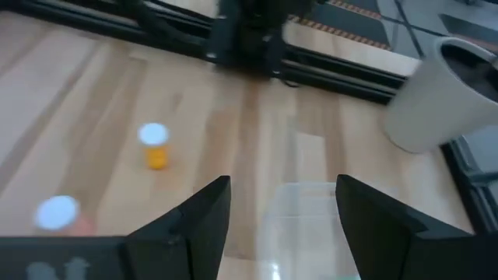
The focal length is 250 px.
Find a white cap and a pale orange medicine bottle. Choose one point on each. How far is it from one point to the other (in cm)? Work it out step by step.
White cap: at (57, 211), depth ≈ 19.3 cm
Pale orange medicine bottle: at (152, 131), depth ≈ 25.0 cm
Gap across the image ≈ 8.2 cm
Depth gap = 25.0 - 19.3 = 5.7 cm
Straight-line distance = √(gap across the image² + depth gap²) = √(8.2² + 5.7²) = 10.0 cm
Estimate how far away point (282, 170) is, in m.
0.336
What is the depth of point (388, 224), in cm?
6.6
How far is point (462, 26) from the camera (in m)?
3.118
